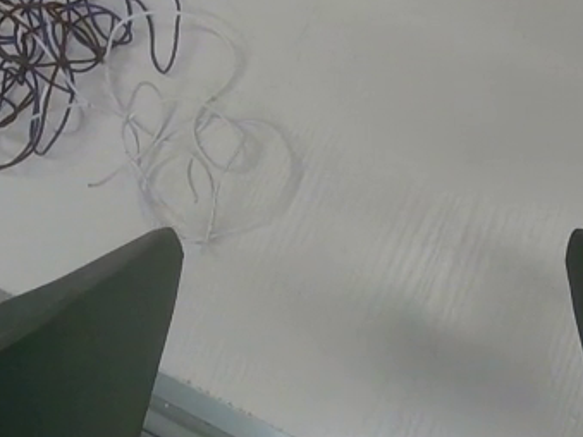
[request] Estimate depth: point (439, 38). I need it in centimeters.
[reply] 34.1 cm
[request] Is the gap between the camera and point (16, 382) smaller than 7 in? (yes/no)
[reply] yes
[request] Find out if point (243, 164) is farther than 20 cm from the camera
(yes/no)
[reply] yes
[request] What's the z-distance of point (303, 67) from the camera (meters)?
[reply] 0.362 m
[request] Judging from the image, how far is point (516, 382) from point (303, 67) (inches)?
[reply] 7.7 in
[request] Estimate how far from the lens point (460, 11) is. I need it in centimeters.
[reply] 33.9 cm
